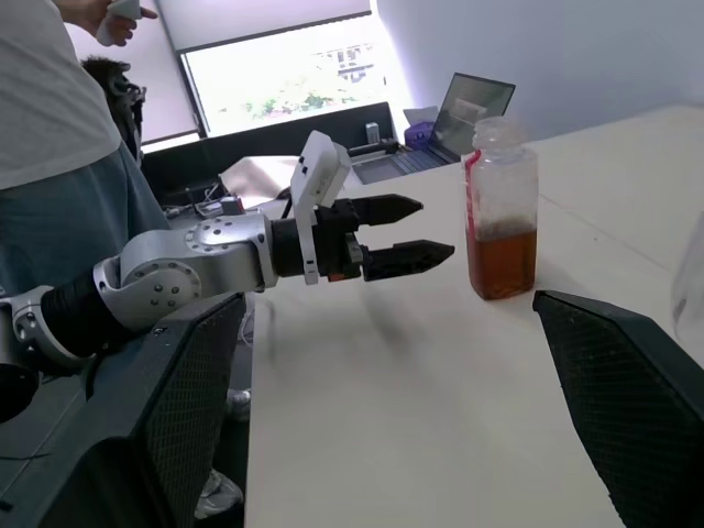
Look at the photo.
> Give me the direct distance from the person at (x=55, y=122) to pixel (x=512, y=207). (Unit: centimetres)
The distance is about 80.6 centimetres.
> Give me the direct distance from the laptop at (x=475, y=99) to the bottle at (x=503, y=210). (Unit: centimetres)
The distance is about 66.5 centimetres.
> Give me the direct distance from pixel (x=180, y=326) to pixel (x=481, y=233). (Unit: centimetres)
The distance is about 33.0 centimetres.
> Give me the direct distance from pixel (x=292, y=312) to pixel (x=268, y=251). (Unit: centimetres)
The distance is about 14.4 centimetres.
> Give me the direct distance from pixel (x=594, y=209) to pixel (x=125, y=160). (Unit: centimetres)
The distance is about 87.3 centimetres.
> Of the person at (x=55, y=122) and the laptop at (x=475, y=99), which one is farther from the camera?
I'd go with the laptop.
